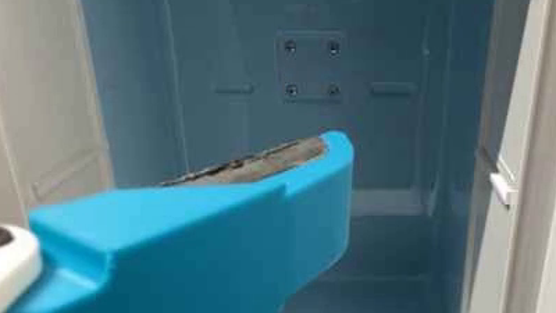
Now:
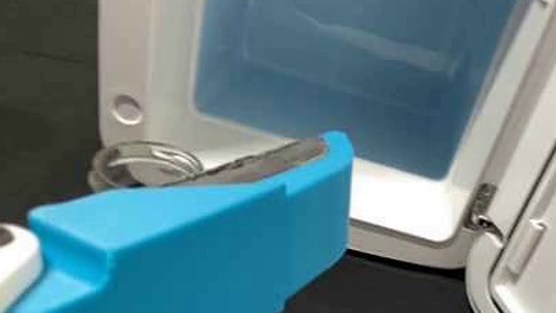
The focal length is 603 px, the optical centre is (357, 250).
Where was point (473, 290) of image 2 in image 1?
out of view
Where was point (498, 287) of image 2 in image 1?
out of view
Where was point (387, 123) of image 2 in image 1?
[370, 310]
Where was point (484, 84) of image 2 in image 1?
[464, 268]
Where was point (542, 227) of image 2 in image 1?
out of view
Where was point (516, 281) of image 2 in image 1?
out of view
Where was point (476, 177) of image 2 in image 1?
out of view
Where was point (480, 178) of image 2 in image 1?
out of view
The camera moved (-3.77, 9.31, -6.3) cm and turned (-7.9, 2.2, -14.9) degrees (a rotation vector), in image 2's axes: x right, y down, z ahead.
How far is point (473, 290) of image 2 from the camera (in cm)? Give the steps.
In image 1: out of view, so can't triangulate
Depth: about 39.0 cm
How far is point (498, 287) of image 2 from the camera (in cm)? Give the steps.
In image 1: out of view, so can't triangulate
Depth: about 36.7 cm
